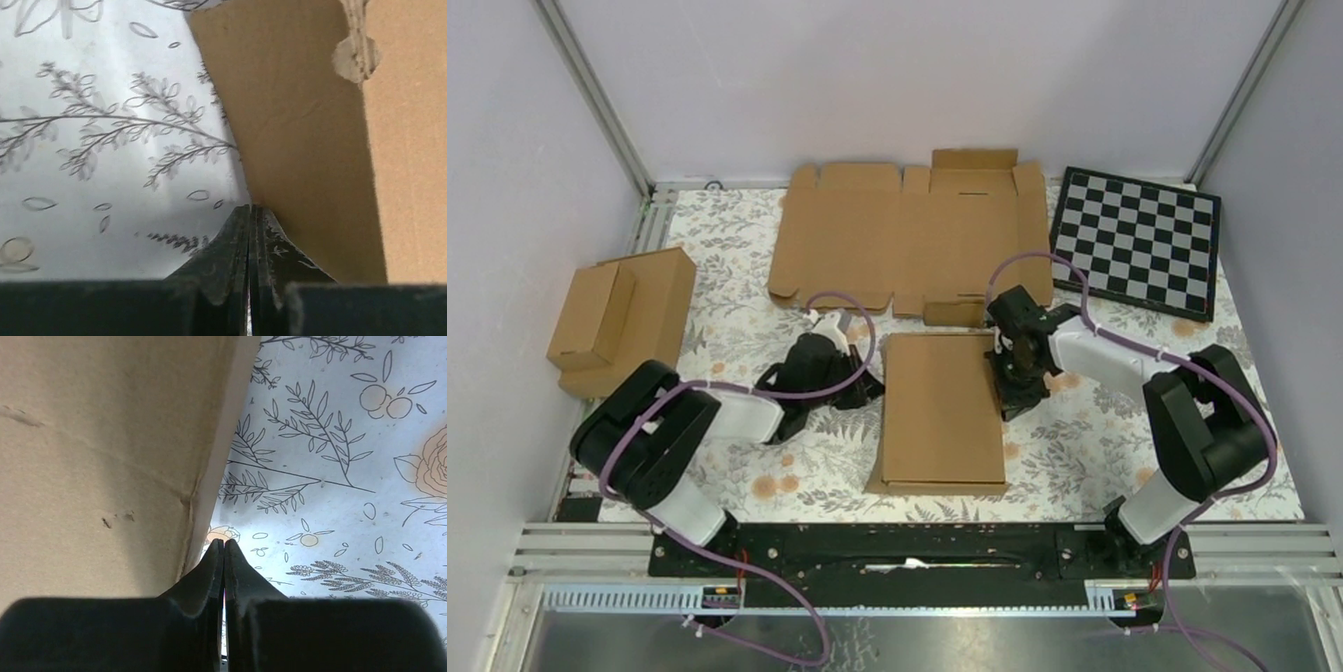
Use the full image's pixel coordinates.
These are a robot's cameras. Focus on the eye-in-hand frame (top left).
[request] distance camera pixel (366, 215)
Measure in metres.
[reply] 0.110 metres
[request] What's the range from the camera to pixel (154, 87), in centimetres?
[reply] 13.1 centimetres
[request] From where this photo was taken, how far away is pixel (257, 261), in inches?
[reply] 3.5 inches
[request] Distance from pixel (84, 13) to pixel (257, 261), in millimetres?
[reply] 89 millimetres
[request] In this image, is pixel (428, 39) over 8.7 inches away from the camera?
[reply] no
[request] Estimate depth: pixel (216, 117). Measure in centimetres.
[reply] 14.4 centimetres
